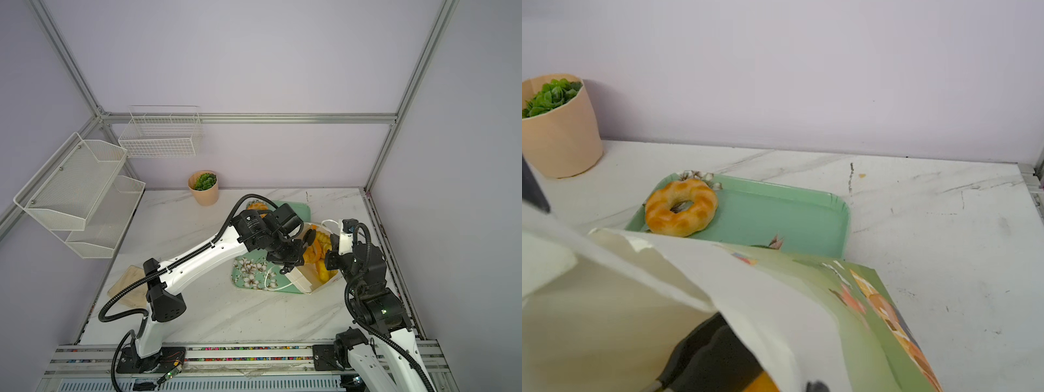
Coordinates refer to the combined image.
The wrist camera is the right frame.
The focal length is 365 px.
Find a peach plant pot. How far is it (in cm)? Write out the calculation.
Position in the image: (551, 134)
Endpoints: (530, 79), (564, 177)
Span in pixels = √((564 - 530)² + (177 - 79)²) = 104 px
Physical span ≈ 16.3 cm
Depth = focal length · physical span / span in pixels = 365 · 16.3 / 104 = 57.2 cm
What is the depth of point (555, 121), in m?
0.55
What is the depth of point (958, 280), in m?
0.46
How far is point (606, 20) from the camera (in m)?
0.58
